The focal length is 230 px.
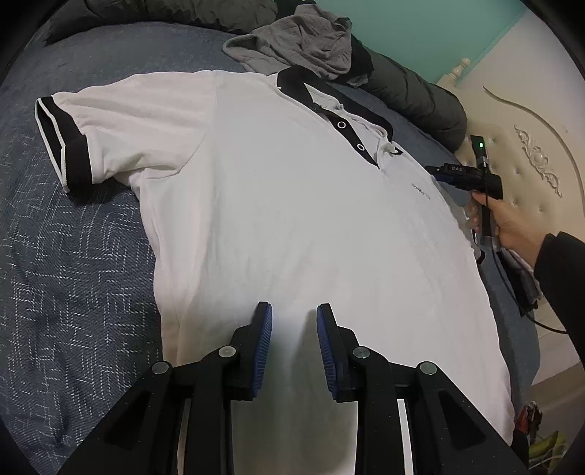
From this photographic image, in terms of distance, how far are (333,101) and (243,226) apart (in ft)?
1.058

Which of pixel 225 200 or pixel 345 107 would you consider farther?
pixel 345 107

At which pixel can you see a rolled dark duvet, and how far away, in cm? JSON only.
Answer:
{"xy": [413, 95], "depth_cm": 64.0}

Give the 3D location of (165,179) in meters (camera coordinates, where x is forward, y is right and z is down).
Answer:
(0.107, -0.071, -0.039)

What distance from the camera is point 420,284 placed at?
188 mm

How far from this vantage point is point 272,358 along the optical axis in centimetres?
10.5

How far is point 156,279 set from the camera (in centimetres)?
9.3

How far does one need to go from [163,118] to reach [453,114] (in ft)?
3.643

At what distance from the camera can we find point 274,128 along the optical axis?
0.622 ft

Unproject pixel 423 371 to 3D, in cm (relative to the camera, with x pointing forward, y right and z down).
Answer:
(6.2, 4.7, 4.4)

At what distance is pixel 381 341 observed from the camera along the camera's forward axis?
0.449ft

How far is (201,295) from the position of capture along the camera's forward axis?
0.096 meters

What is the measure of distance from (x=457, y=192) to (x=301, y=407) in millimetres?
748

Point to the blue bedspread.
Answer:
[73, 274]

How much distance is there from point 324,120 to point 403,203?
0.487ft

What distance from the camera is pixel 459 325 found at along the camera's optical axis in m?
0.195

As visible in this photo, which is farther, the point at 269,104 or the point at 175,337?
the point at 269,104

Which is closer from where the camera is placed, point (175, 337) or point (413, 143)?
point (175, 337)

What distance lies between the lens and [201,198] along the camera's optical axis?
0.116 meters

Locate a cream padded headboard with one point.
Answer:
[530,146]

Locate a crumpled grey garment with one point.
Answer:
[304,40]

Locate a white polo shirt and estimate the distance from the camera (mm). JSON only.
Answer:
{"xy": [278, 205], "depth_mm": 146}
